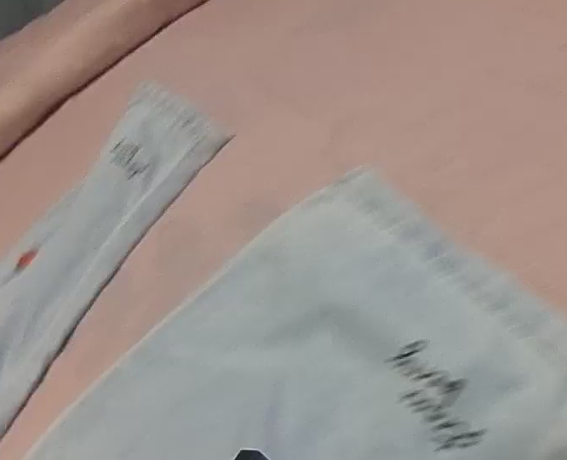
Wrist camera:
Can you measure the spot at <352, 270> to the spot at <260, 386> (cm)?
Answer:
About 4.7 cm
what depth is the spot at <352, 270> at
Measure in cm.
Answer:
About 16.9 cm
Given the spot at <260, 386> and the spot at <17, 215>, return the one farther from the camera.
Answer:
The spot at <17, 215>
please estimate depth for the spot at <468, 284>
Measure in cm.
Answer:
About 15.0 cm
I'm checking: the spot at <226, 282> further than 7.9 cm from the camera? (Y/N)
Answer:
Y
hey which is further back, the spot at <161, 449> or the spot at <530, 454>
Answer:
The spot at <161, 449>
